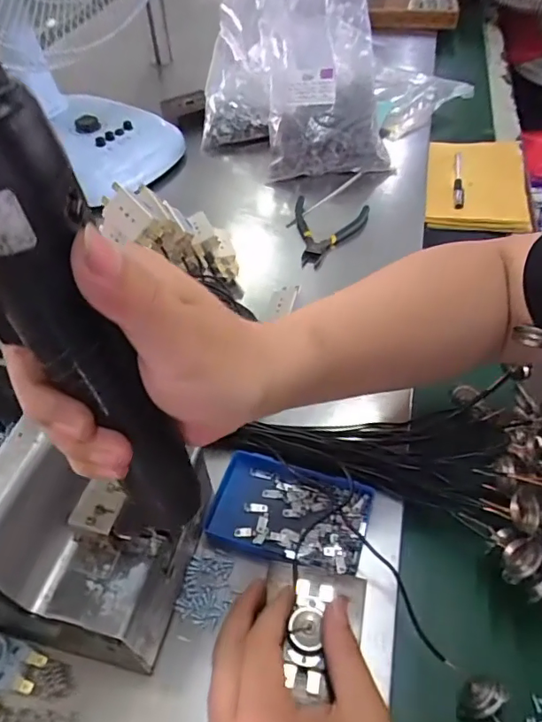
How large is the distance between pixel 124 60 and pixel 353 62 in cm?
57.6

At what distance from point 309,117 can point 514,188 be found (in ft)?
1.254

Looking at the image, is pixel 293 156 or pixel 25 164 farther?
pixel 293 156

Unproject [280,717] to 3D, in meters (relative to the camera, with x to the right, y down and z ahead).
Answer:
(0.004, 0.167, 0.240)

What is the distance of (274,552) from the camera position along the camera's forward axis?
1.190 feet

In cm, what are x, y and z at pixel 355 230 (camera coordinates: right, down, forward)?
(10.5, -16.3, 63.8)

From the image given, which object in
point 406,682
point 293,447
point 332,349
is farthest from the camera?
point 293,447

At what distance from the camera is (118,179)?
2.219 feet

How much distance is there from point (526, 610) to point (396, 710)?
0.376 feet

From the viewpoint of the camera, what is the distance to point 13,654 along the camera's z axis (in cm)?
32.1

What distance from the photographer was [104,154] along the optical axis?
678mm

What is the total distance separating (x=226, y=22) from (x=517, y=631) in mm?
902

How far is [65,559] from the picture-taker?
0.293 meters

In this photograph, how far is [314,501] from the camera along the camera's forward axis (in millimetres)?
390

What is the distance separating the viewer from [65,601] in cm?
27.9

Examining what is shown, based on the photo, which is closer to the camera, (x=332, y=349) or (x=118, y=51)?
(x=332, y=349)

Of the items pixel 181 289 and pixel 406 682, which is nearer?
pixel 181 289

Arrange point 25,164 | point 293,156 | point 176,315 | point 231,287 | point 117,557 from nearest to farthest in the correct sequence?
1. point 25,164
2. point 176,315
3. point 117,557
4. point 231,287
5. point 293,156

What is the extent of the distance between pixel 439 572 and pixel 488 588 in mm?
34

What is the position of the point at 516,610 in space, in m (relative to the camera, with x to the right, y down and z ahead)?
(0.171, 0.174, 0.357)

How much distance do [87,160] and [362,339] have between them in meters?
0.540

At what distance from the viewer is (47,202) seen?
151 mm

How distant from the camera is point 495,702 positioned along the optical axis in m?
0.304
